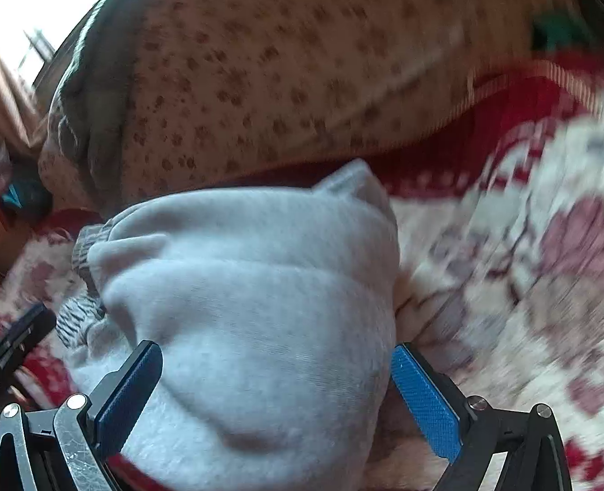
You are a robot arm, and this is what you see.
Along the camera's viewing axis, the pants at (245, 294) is 13.6 centimeters out.
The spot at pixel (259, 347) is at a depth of 12.2 centimeters.
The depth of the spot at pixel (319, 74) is 37.8 centimeters.
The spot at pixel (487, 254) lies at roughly 22.8 centimeters from the camera.
